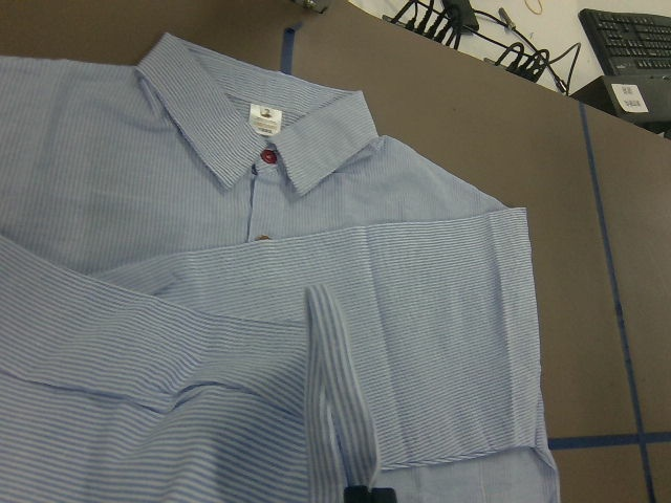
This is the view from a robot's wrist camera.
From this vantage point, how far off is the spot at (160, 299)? ~11.9 in
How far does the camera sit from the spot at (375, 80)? ~18.0 in
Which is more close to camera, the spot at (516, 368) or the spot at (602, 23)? The spot at (516, 368)
